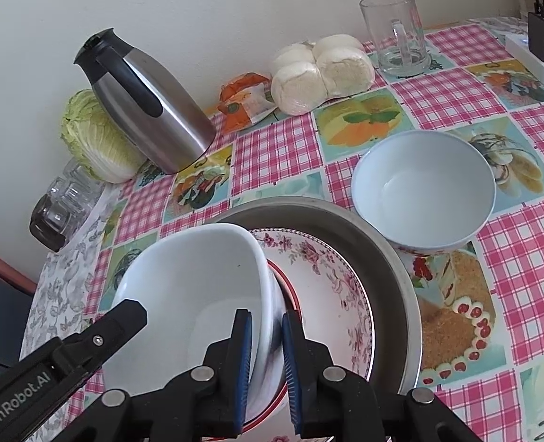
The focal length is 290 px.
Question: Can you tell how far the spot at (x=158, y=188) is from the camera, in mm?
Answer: The range from the camera to the spot at (x=158, y=188) is 479 mm.

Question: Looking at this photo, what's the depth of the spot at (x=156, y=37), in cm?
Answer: The spot at (x=156, y=37) has a depth from the camera of 46.5 cm.

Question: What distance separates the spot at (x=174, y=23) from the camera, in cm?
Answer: The spot at (x=174, y=23) sits 45.0 cm from the camera.

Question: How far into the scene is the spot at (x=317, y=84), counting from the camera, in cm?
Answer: Relative to the camera, the spot at (x=317, y=84) sits at a depth of 36.0 cm.

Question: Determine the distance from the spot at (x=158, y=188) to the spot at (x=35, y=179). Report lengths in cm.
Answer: The distance separating the spot at (x=158, y=188) and the spot at (x=35, y=179) is roughly 61.6 cm.

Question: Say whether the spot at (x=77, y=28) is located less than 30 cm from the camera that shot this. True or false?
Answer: false

